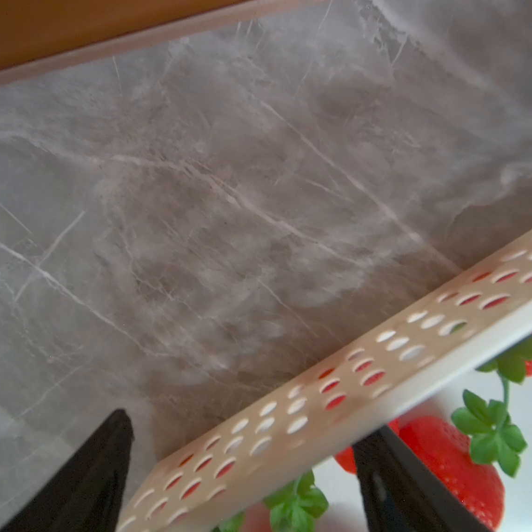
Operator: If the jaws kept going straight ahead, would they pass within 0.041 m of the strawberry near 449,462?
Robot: no
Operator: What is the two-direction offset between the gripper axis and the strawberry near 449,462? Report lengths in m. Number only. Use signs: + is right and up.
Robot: [0.083, -0.043]
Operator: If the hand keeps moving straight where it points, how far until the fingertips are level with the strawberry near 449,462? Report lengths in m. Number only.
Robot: 0.014
